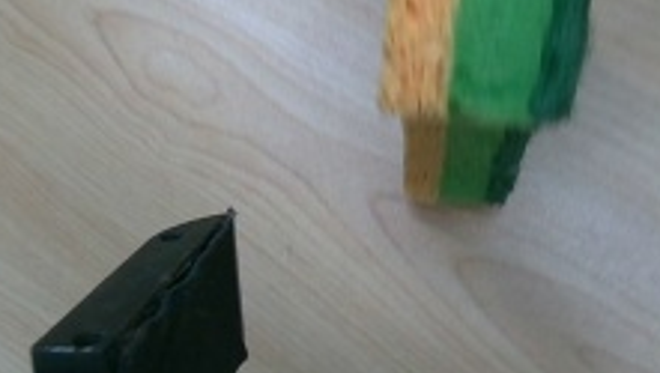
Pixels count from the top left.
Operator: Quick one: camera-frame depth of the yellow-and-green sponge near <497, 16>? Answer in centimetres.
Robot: 7.9
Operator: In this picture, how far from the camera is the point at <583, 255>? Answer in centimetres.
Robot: 16.4
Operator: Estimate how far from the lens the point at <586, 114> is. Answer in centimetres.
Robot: 17.0
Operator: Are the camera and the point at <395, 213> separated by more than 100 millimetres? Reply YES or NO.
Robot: YES
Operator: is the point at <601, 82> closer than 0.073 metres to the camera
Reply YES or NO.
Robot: NO
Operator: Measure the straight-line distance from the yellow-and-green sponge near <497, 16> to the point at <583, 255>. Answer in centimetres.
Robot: 10.4
